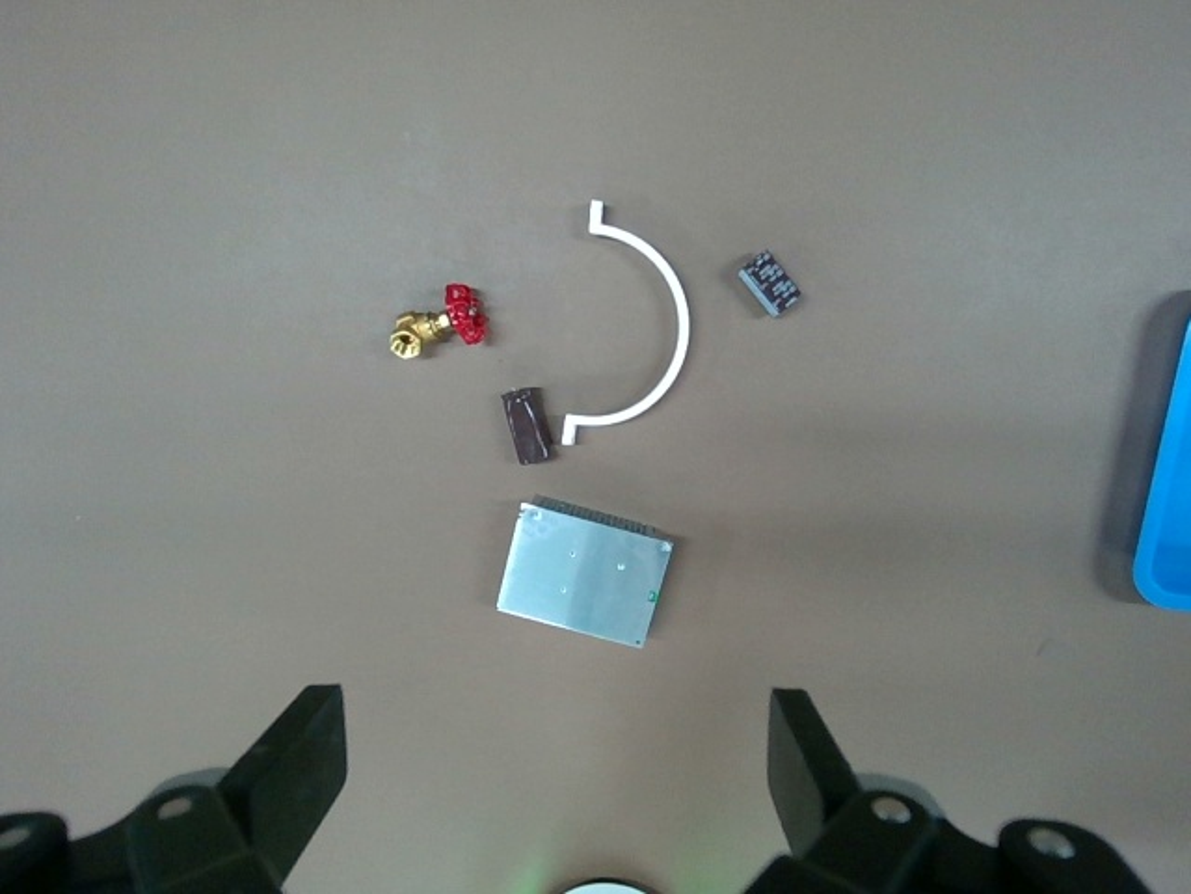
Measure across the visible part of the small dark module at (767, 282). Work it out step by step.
True size ~ 4.9 cm
Endpoints: (751, 261), (789, 309)
Apparent size = sqrt((789 - 751)**2 + (309 - 261)**2) = 61 px
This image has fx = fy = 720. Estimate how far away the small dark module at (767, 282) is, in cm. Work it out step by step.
Distance from the camera = focal length * true size / apparent size = 720 * 4.9 / 61 = 57.8 cm
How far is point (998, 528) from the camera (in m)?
0.617
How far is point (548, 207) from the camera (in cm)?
59.2
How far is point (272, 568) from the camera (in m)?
0.661
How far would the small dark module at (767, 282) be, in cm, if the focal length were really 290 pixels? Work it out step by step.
Distance from the camera = focal length * true size / apparent size = 290 * 4.9 / 61 = 23.3 cm
